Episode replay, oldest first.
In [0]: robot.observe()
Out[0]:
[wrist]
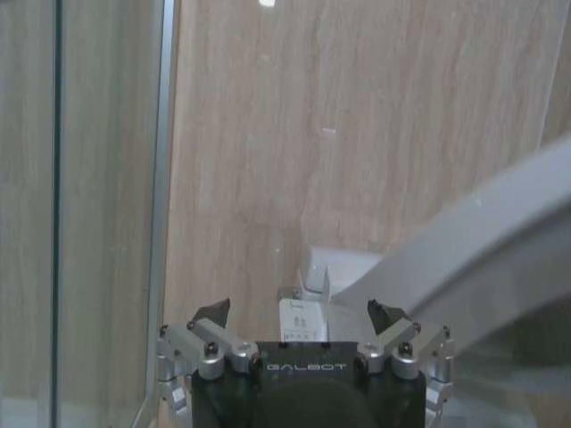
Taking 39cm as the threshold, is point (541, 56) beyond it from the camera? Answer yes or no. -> Yes
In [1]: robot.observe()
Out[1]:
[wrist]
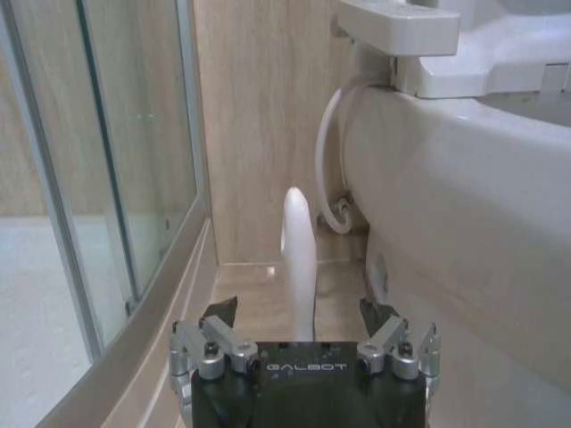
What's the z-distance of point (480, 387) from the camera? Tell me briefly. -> Maybe 39.8cm.
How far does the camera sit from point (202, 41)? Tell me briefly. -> Looks like 69.1cm.
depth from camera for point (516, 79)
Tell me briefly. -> Close to 39.9cm.
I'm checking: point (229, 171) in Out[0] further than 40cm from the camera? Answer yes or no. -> Yes
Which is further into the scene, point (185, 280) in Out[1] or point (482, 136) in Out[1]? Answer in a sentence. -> Point (185, 280) in Out[1] is deeper.
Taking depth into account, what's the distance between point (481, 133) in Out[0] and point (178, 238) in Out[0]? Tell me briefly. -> Just about 86.4cm.
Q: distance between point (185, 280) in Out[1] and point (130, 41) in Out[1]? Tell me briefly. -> Just about 32.7cm.
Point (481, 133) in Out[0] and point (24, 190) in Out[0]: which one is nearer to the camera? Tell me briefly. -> Point (24, 190) in Out[0], I think.
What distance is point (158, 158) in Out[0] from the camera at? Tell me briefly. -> Somewhere near 70.7cm.
